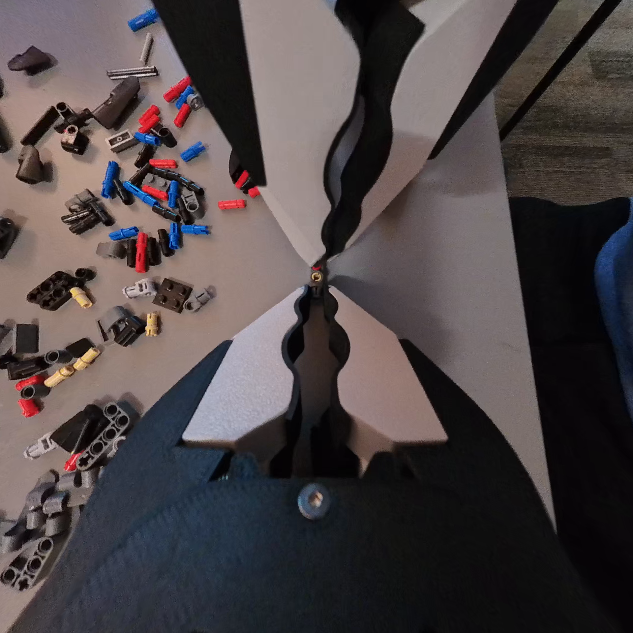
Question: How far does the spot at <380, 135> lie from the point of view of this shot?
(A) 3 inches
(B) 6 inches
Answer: (A)

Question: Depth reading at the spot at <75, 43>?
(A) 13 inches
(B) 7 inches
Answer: (B)

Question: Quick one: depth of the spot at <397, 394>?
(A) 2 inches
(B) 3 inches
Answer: (B)

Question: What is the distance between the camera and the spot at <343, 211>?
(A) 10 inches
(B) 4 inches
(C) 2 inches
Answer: (B)

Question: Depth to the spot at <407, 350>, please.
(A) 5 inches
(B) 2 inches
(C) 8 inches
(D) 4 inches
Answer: (D)

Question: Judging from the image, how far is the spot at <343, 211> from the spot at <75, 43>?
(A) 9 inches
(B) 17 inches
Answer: (A)

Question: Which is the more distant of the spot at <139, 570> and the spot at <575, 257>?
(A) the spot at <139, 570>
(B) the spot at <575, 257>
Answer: (B)

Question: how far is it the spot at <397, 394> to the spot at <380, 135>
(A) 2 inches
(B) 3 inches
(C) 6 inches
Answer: (B)

